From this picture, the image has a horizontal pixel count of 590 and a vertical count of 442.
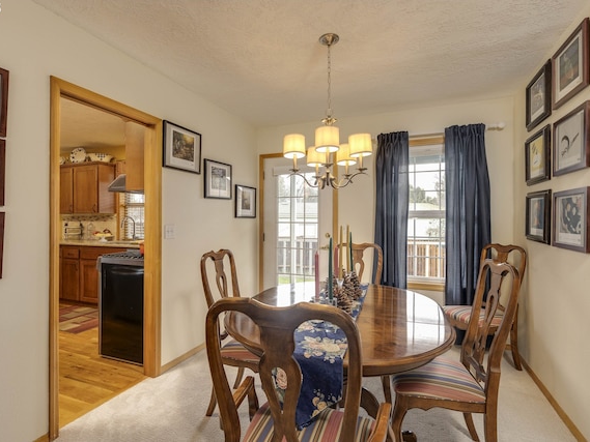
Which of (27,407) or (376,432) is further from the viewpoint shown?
(27,407)

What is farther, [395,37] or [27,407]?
[395,37]

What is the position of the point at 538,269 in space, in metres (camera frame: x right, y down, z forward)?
(1.93, 0.39, 2.64)

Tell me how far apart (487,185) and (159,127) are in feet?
10.2

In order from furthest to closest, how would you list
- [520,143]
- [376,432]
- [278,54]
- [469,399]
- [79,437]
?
[520,143]
[278,54]
[79,437]
[469,399]
[376,432]

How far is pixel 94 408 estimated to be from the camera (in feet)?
7.02

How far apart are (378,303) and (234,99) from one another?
242 centimetres

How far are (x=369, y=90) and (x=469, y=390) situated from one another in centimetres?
251

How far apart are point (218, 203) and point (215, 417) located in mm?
2026

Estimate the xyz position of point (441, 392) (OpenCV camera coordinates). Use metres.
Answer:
(0.69, 0.81, 1.55)

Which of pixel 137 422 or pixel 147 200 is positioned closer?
pixel 137 422

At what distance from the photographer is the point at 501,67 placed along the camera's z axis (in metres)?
2.65

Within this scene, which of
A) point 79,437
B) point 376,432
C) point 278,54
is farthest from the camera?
point 278,54

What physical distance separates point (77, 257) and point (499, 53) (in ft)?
18.0

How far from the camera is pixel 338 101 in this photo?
3.32m

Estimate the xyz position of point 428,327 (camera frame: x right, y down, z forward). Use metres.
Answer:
(0.66, 0.53, 1.63)

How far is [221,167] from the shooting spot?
3.46 meters

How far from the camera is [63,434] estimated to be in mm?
1874

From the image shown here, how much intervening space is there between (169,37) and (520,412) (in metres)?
3.41

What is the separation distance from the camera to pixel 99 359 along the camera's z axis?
2936 mm

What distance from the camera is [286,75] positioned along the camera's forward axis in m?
2.69

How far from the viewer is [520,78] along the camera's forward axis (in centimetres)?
286

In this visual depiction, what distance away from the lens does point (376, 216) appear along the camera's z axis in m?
3.59
